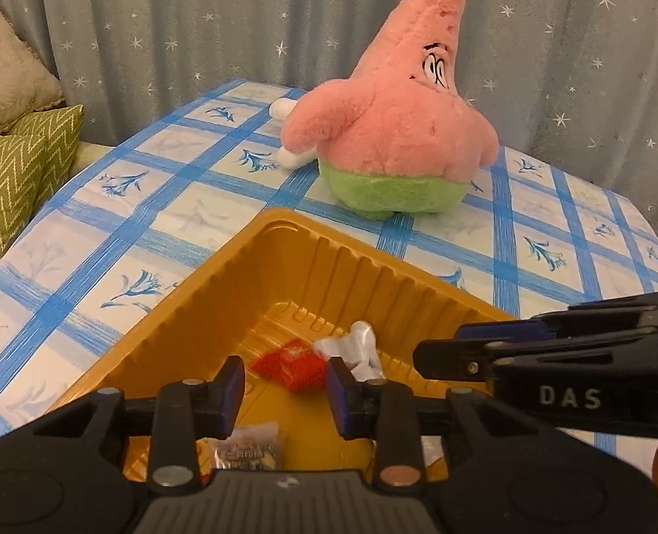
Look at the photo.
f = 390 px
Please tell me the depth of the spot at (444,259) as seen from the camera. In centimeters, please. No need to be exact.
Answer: The spot at (444,259) sits about 36 centimeters away.
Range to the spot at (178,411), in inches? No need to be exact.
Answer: Estimated at 3 inches.
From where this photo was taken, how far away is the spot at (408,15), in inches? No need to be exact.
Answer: It's roughly 12 inches from the lens.
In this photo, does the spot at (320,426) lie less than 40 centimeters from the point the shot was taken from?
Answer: yep
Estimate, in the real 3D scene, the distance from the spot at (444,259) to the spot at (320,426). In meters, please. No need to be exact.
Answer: The distance is about 0.20 meters.
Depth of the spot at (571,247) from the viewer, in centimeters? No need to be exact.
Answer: Looks like 41 centimeters.
